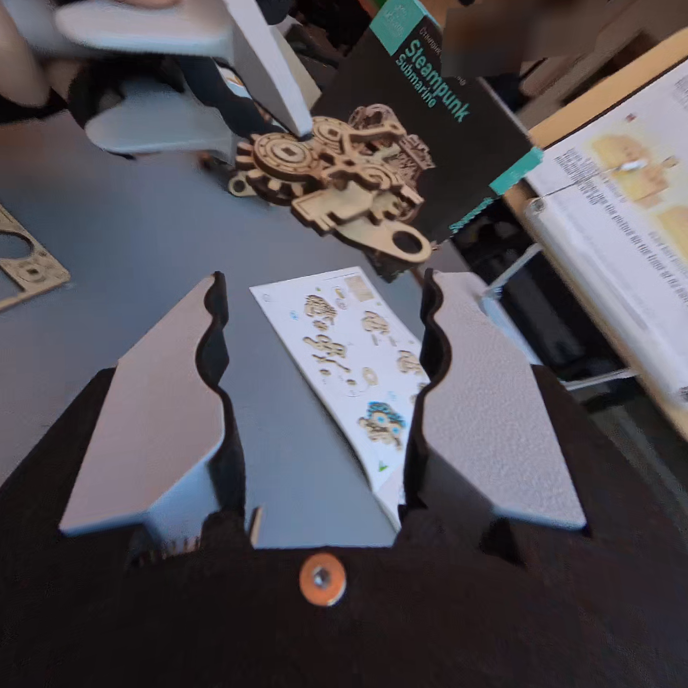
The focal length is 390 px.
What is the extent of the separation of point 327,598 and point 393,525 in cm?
20.8

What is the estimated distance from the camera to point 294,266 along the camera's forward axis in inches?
12.11

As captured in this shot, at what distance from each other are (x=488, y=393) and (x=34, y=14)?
0.193 m

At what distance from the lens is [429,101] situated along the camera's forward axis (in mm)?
315

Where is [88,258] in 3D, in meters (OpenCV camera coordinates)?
(-0.133, -0.046, 0.196)

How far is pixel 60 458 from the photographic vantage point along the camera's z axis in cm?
7.0

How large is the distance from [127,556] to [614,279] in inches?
15.81

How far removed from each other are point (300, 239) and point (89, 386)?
26.7 cm

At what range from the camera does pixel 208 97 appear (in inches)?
5.74

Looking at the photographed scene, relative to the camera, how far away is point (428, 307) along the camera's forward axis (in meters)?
0.120

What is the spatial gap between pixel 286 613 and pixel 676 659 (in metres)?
0.046

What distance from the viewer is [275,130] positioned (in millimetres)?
134

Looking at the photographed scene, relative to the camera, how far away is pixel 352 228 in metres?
0.113

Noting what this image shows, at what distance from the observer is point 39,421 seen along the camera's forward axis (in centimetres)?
15.4

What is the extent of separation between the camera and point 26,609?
53 mm

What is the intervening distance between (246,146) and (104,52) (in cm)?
9.0

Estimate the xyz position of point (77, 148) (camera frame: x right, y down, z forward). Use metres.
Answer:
(-0.161, -0.119, 0.220)

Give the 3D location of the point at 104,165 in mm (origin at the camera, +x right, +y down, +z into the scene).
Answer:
(-149, -113, 229)
